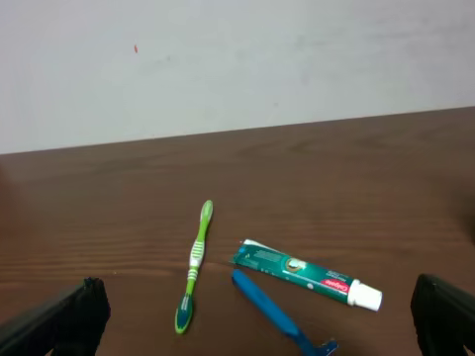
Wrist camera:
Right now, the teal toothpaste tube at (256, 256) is 22 cm from the gripper tips.
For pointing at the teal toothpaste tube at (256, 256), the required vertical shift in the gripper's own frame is down.
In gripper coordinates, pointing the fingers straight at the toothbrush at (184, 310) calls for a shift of 6 cm left and 15 cm down.
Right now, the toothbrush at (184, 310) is 20 cm from the gripper tips.
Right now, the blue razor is 21 cm from the gripper tips.
